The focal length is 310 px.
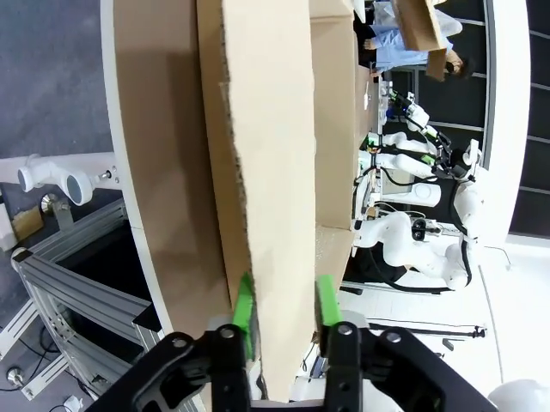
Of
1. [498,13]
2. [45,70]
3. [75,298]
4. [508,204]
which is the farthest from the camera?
[508,204]

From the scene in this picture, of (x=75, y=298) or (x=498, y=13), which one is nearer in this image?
(x=75, y=298)

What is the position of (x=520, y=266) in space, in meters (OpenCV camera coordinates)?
(3.984, 0.906, 3.879)

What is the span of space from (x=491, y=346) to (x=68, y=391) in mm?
4213

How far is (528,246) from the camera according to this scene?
4.210 metres

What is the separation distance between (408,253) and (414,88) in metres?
4.024

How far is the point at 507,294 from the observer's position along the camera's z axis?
3494mm

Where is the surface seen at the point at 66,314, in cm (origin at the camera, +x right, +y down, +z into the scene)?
(-88.2, 44.1, 106.3)

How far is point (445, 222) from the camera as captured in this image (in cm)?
491.6

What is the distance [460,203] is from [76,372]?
5.847 ft

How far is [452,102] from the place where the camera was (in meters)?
4.103

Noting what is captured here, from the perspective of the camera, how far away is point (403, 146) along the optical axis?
2.841m

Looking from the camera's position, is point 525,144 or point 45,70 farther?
point 525,144

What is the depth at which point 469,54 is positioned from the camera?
3.624 m

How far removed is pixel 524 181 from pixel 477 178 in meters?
4.647

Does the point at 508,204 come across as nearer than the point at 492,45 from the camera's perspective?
No

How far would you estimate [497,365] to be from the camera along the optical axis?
2652mm

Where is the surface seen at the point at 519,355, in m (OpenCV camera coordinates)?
(2.944, 1.747, 2.604)

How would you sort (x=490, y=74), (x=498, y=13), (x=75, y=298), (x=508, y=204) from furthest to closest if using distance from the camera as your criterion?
(x=508, y=204) > (x=490, y=74) > (x=498, y=13) > (x=75, y=298)

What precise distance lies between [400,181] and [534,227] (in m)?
4.036

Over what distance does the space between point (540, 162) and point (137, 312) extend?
564.6 centimetres

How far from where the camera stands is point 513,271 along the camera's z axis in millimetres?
3824

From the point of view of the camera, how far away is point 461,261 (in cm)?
113.5
